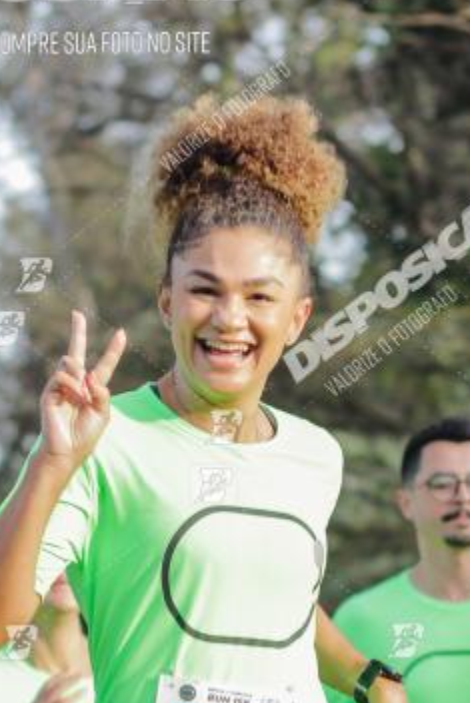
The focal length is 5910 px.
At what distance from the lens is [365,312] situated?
110 ft

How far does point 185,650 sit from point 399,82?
2846cm

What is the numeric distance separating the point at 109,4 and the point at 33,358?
5.30 meters

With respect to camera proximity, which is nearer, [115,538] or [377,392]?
[115,538]

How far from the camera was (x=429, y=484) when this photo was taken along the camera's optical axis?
1579 cm

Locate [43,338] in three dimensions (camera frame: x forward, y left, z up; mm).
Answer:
(43974, 1427, 96)

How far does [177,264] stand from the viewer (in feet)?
32.8

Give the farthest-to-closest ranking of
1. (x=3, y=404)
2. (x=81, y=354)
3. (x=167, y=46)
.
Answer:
(x=3, y=404) > (x=167, y=46) > (x=81, y=354)

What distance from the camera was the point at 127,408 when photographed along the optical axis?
9918 millimetres

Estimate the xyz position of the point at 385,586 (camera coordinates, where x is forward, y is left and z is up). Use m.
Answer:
(15.97, -0.41, -0.64)

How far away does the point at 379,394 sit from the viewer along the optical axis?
39.3 metres

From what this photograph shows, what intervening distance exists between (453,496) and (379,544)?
20.6 meters

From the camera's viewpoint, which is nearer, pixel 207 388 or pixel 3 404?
pixel 207 388

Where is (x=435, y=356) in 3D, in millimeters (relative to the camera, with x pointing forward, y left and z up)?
(37197, -1259, -31)

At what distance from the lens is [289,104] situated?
10648mm

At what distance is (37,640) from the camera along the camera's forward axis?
535 inches

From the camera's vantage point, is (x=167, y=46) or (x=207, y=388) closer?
(x=207, y=388)

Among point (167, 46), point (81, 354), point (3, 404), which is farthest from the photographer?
point (3, 404)

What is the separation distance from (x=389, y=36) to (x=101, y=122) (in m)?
4.94

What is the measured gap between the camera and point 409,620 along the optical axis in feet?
51.0

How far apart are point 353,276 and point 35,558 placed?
29054 millimetres

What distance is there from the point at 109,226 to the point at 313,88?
8674 millimetres

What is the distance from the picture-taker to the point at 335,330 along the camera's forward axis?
114ft
